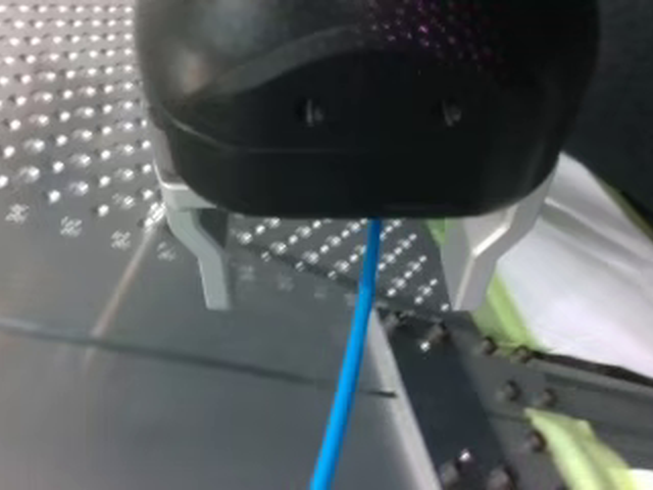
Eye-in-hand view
Distance from pixel (329, 346) to pixel (584, 364)? In inches, please. Format: JSON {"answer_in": 8.7}
Tell me if pixel (254, 450) is farther away than pixel (178, 270). Format: JSON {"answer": false}
10 inches — is pixel (133, 362) closer than that to the camera? Format: JSON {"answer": true}
Pick the farther one: pixel (584, 364) or pixel (329, 346). Format: JSON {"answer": "pixel (584, 364)"}
Who's closer to the camera, pixel (605, 166) or pixel (52, 27)? Format: JSON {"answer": "pixel (52, 27)"}
